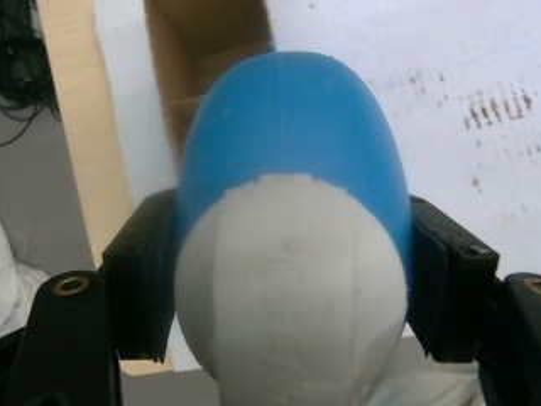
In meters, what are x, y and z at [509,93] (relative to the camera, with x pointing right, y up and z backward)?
(0.268, 0.123, -0.427)

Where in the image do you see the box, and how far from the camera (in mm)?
[205,32], 396 mm

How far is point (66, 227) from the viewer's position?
1.196 m

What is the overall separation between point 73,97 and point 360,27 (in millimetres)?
391

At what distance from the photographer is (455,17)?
430 mm

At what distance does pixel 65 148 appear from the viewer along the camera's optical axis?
46.63 inches

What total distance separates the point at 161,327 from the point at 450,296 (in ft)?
0.198

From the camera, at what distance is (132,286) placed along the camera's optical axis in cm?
7.0

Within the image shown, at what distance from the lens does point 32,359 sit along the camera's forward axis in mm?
52

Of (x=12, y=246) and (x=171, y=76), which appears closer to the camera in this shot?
(x=171, y=76)

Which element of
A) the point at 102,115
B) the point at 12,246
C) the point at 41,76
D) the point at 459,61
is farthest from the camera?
the point at 12,246

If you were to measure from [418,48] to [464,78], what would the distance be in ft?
0.204

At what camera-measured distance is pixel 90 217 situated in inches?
19.64

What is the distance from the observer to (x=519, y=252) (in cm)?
43.1

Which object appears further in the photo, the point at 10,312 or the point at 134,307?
the point at 10,312

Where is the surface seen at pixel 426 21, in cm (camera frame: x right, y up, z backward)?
(17.9, 21.0, -43.3)

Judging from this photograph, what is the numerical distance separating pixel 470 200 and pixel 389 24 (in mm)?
225

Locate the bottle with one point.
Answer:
[295, 127]

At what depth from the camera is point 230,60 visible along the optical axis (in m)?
0.444
